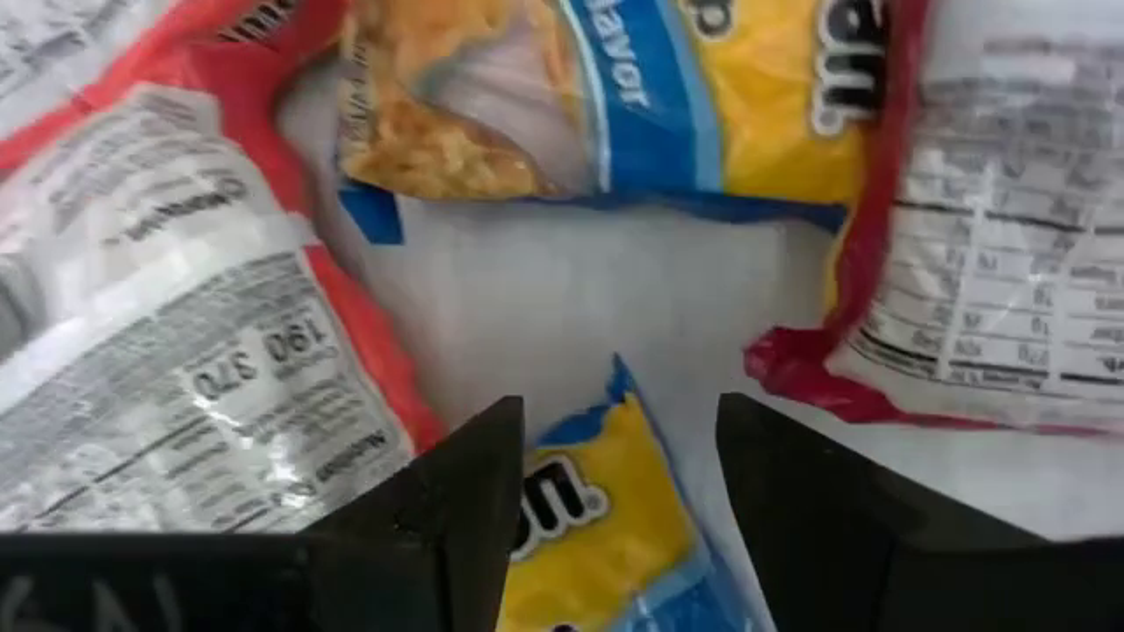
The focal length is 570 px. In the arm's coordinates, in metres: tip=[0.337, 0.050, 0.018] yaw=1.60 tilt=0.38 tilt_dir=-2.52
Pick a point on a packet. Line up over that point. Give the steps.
Packet: at (615, 569)
Where the gripper would land: (618, 415)
Error right in the picture ≈ 0.001 m
Error up in the picture ≈ -0.028 m
Picture right, in the arm's axes = (cos(yaw), sin(yaw)) = (cos(1.60), sin(1.60)) = (-0.029, 1.000)
Picture up, in the arm's axes = (-sin(yaw), cos(yaw)) = (-1.000, -0.029)
Move = error right × picture right + error up × picture up = 0.001 × (-0.029, 1.000) + (-0.028) × (-1.000, -0.029) = (0.028, 0.002) m
New position = tip + move = (0.337, 0.050) + (0.028, 0.002) = (0.365, 0.052) m
Length of the move = √(0.028² + 0.002²) = 0.028 m
Lined up before moving (within 0.02 m)? 0.028 ≥ 0.02, so no
